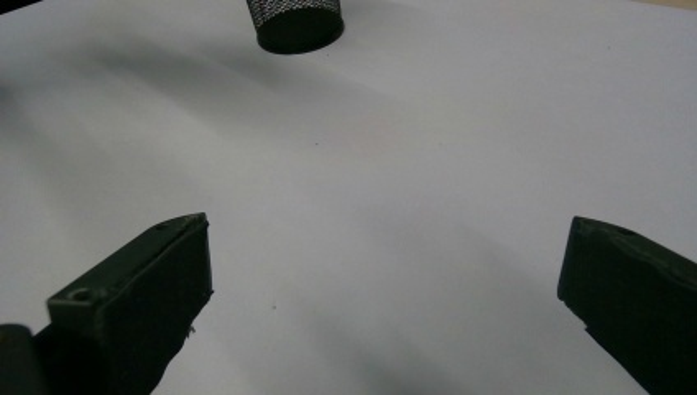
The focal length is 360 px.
[request] Camera-to-surface at x=401, y=30 range?
[A] 32.0 centimeters
[B] 64.9 centimeters
[C] 92.5 centimeters
[D] 45.6 centimeters
[reply] A
[request] Camera-to-surface at x=599, y=43 range?
[A] 88.9 centimeters
[B] 40.3 centimeters
[C] 59.8 centimeters
[D] 27.1 centimeters
[reply] D
[request] Camera-to-surface at x=640, y=181 range?
[A] 18.4 centimeters
[B] 3.5 centimeters
[C] 10.6 centimeters
[D] 6.1 centimeters
[reply] A
[request] Camera-to-surface at x=459, y=180 range?
[A] 11.5 centimeters
[B] 3.8 centimeters
[C] 20.0 centimeters
[D] 6.6 centimeters
[reply] C
[request] Camera-to-surface at x=526, y=111 range?
[A] 34.8 centimeters
[B] 52.6 centimeters
[C] 23.1 centimeters
[reply] C
[request] Camera-to-surface at x=186, y=104 range?
[A] 2.9 centimeters
[B] 13.3 centimeters
[C] 28.4 centimeters
[D] 6.2 centimeters
[reply] C
[request] camera to the surface at x=523, y=354 distance pls
[A] 13.8 centimeters
[B] 4.6 centimeters
[C] 9.5 centimeters
[D] 6.6 centimeters
[reply] A
[request] How far do you reckon the surface at x=599, y=43 is from the surface at x=523, y=354?
[A] 13.1 centimeters
[B] 25.5 centimeters
[C] 6.8 centimeters
[reply] B
